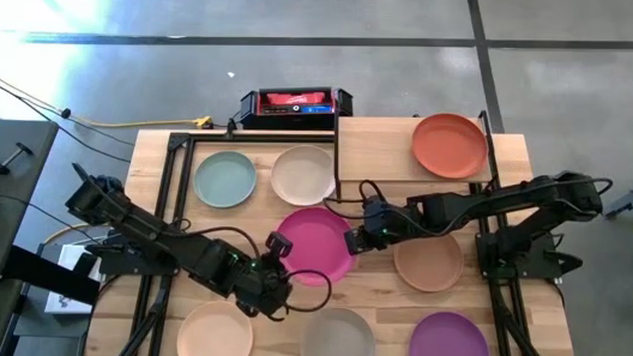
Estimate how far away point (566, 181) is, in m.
0.696
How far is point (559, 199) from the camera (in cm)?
64.8
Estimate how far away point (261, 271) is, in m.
0.745
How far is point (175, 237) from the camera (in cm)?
63.4
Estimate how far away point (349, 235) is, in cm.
79.6
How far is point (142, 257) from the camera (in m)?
0.908
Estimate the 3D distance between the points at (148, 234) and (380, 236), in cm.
45.5
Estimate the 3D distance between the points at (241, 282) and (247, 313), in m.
0.166
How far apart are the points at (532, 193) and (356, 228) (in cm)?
33.7
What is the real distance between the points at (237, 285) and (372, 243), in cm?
31.8
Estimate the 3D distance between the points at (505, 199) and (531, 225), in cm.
19.4
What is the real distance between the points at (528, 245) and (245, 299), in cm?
65.0
